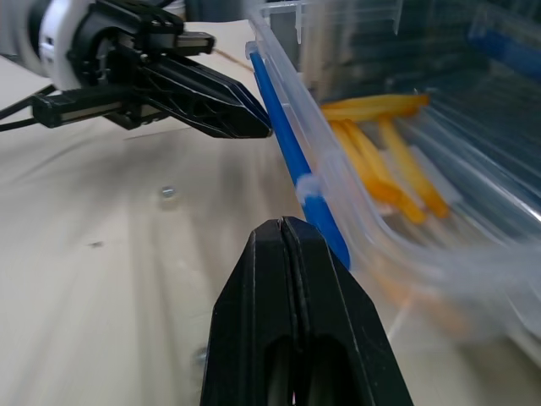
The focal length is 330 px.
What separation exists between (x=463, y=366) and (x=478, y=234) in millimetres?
69

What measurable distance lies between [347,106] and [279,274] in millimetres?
176

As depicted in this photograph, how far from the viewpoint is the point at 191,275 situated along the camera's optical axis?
0.187m

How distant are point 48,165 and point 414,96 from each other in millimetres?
296

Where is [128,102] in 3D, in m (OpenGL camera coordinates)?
(-0.072, 0.052, -0.174)

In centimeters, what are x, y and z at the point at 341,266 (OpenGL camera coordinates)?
(1.6, -1.4, -7.0)

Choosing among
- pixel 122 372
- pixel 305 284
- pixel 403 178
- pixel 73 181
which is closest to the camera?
pixel 305 284

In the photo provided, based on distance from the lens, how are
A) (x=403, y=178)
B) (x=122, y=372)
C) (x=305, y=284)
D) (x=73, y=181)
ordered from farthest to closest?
(x=73, y=181), (x=403, y=178), (x=122, y=372), (x=305, y=284)

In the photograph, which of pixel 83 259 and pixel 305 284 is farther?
pixel 83 259

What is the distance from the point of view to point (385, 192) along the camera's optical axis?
17.3cm

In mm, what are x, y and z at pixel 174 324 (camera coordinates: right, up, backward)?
(-45, -61, -165)

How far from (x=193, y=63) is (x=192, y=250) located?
10.6 cm

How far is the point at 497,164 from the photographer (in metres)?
0.198

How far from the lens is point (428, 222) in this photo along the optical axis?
0.174 metres

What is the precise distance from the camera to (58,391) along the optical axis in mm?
142

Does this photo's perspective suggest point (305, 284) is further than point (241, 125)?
No

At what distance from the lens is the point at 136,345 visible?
0.516ft

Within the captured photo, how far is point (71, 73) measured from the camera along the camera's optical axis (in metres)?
0.176

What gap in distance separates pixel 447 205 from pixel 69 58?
21.6 centimetres

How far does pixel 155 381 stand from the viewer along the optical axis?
0.472 ft

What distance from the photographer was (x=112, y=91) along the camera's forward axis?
0.163m

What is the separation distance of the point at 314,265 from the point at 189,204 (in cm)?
17.7

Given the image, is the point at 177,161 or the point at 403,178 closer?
the point at 403,178
